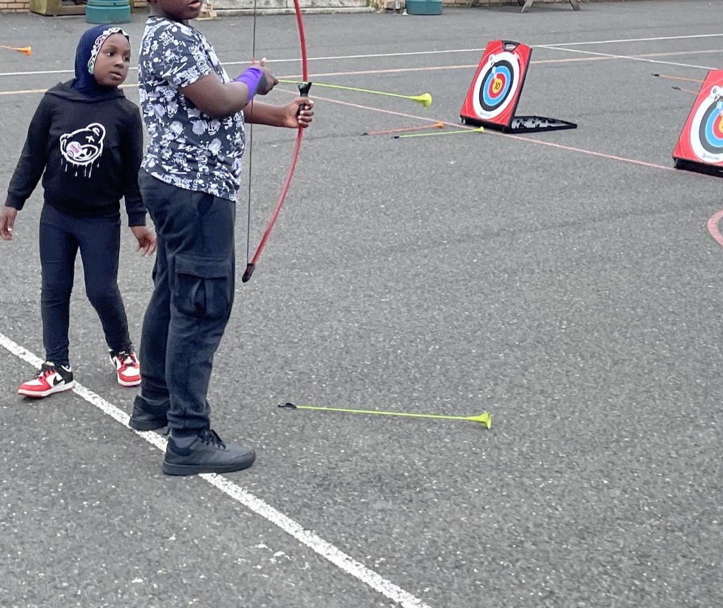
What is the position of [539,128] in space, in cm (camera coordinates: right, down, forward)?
(152, -149, 1531)

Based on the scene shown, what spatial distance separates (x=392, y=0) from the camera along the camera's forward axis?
29968 millimetres

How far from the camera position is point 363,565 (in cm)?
555

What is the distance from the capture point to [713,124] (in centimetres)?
1309

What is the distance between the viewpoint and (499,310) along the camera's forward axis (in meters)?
8.88

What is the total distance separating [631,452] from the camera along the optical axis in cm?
667

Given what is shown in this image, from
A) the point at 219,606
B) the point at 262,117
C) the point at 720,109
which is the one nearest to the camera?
the point at 219,606

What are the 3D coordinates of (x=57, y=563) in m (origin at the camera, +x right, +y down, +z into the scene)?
(-0.93, 0.79, 5.59)

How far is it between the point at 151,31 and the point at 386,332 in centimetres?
262

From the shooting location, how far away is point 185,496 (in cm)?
620

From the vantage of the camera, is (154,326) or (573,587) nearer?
(573,587)

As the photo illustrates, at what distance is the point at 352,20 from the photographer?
91.5ft

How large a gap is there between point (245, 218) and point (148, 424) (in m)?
4.88

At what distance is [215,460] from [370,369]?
152 centimetres

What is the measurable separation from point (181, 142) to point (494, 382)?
205 centimetres

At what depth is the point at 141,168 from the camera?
22.3ft

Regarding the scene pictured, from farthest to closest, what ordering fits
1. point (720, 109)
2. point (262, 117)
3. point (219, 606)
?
point (720, 109) → point (262, 117) → point (219, 606)

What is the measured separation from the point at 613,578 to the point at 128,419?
2.35m

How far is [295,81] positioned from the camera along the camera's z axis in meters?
18.6

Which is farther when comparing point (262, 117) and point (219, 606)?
point (262, 117)

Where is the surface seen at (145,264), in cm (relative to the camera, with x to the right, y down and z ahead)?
(-117, -22, 992)

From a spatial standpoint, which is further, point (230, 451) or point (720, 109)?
point (720, 109)

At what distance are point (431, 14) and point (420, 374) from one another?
22.1 metres
